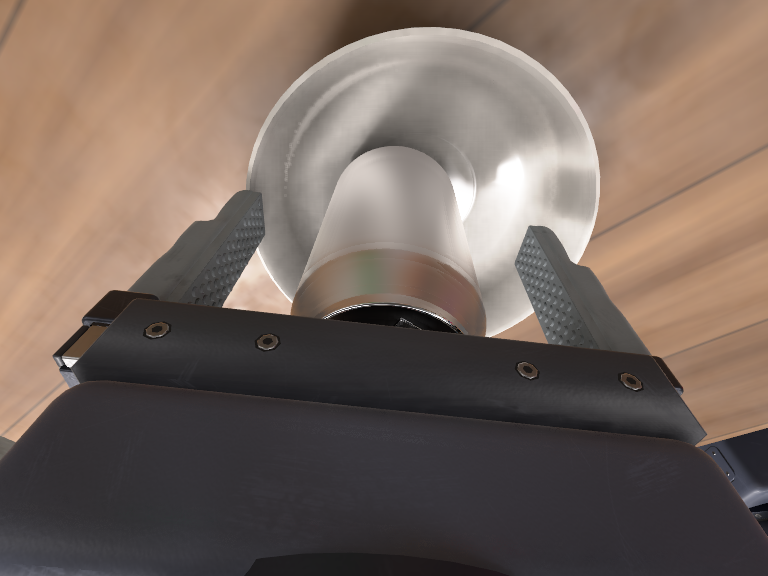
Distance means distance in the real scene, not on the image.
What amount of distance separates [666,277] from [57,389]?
1.587ft

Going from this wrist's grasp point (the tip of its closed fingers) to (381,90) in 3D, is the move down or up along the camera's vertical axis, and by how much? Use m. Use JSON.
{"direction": "up", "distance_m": 0.060}

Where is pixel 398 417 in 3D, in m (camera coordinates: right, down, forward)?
(0.002, 0.021, 0.062)

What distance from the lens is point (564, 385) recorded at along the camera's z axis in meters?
0.071

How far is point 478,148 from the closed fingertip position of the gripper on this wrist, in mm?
62

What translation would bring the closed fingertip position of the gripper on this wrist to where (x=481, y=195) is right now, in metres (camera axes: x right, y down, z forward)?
(0.047, -0.023, 0.036)

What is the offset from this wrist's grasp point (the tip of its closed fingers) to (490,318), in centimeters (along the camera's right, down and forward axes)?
(5.3, 4.2, 4.1)

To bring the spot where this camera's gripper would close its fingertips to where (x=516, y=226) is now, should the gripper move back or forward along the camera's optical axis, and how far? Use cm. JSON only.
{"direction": "forward", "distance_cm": 3.6}

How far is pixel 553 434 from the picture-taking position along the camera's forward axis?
62 mm

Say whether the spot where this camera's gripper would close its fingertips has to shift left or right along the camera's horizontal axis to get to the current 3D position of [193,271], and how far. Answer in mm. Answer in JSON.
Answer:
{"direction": "left", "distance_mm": 59}

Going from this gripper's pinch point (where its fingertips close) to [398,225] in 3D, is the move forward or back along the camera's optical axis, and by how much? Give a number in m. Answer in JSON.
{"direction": "back", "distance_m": 0.050}

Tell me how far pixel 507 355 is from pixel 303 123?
0.132 metres

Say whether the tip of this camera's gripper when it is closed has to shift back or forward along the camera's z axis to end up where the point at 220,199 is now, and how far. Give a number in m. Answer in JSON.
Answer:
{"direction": "forward", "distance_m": 0.053}

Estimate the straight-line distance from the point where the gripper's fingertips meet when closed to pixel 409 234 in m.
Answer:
0.054

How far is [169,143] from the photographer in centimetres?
19.7

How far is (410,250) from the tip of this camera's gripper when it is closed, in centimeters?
6.2

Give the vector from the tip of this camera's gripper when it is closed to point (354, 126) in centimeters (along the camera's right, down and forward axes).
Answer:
(-1.8, -5.0, 1.3)

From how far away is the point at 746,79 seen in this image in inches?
6.62

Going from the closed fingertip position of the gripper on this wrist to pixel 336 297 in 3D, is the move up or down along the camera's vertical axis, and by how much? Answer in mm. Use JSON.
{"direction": "down", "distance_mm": 28}

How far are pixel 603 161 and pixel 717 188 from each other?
0.065 metres
